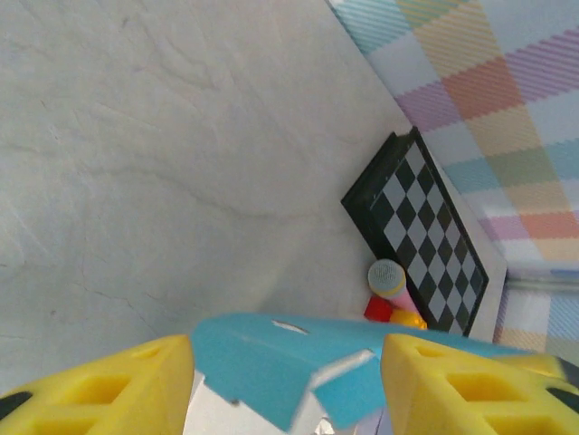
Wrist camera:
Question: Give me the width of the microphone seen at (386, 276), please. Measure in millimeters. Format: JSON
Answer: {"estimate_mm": 43}

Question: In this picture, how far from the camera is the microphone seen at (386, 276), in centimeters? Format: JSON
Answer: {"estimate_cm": 48.7}

